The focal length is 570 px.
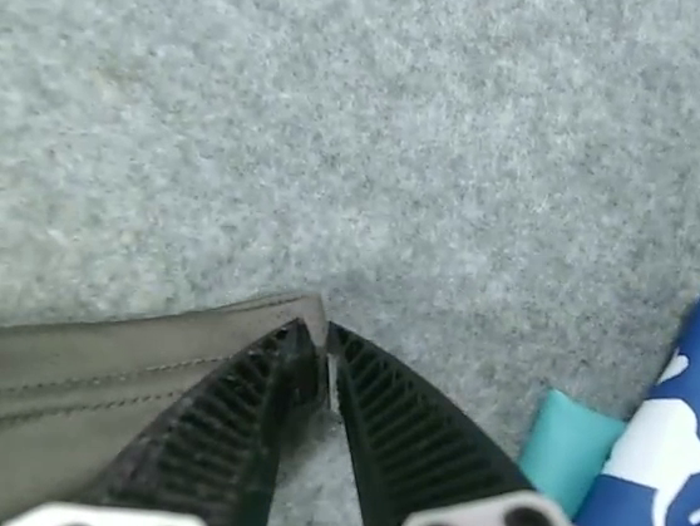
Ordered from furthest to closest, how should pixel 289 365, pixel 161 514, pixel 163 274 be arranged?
1. pixel 163 274
2. pixel 289 365
3. pixel 161 514

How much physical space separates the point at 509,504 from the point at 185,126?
10.8cm

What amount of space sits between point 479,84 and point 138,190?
8.9cm

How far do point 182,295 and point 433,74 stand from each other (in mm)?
83

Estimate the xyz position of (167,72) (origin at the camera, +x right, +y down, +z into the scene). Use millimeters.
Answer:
(-44, -46, 137)

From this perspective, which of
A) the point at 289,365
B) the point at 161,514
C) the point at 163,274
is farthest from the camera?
the point at 163,274

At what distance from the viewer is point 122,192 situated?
0.450ft

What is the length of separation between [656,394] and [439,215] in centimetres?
6.7

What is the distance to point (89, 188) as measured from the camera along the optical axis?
0.448ft

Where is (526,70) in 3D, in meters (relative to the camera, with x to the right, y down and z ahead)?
(0.045, -0.049, 0.146)

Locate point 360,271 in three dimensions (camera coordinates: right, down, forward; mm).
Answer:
(3, 2, 144)

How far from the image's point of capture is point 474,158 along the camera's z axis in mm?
146

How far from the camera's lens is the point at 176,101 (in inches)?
5.42

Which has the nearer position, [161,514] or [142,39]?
[161,514]

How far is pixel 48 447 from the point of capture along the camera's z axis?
12.7cm

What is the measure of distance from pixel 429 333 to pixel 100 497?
8.7 cm

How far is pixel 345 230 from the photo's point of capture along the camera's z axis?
0.143 metres

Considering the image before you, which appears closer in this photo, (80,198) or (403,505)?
(403,505)

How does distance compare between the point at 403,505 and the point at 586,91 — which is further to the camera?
the point at 586,91

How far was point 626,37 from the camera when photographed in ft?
0.490

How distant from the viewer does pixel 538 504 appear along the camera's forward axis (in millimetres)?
79

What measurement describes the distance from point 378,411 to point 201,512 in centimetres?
3.7

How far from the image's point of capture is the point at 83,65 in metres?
0.135
